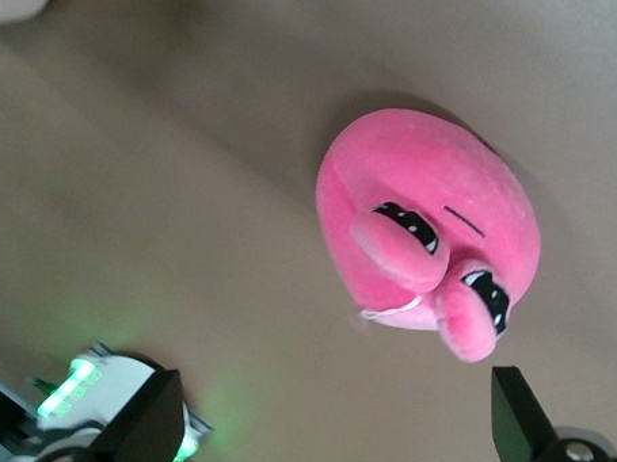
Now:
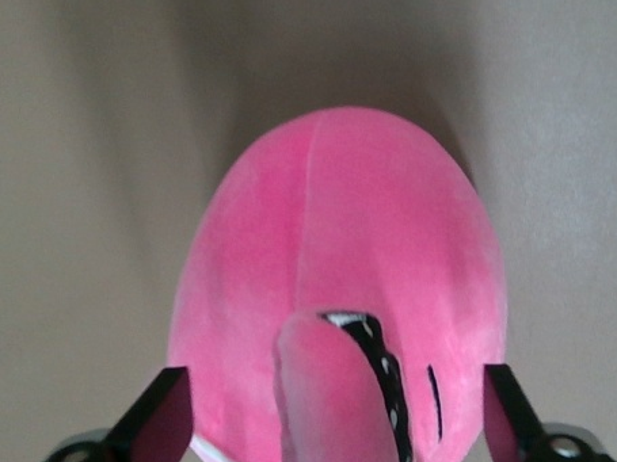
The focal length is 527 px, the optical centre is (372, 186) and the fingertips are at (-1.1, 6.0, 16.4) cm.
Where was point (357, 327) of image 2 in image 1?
[379, 208]
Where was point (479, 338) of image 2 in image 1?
[464, 178]
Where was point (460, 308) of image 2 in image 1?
[440, 171]
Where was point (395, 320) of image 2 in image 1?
[410, 198]
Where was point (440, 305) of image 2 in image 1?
[428, 178]
